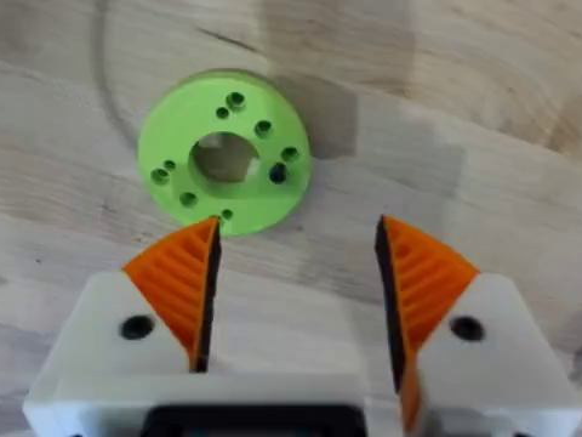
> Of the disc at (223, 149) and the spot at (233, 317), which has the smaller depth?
the disc at (223, 149)
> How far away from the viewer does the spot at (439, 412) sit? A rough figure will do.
about 9 cm
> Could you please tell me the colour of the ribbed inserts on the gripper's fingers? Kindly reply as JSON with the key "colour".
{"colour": "orange"}
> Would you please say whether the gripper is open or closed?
It is open.
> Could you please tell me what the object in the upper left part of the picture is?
It is a green ring-shaped disc with a large central hole and several smaller holes around it.
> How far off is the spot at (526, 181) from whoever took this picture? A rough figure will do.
about 26 cm
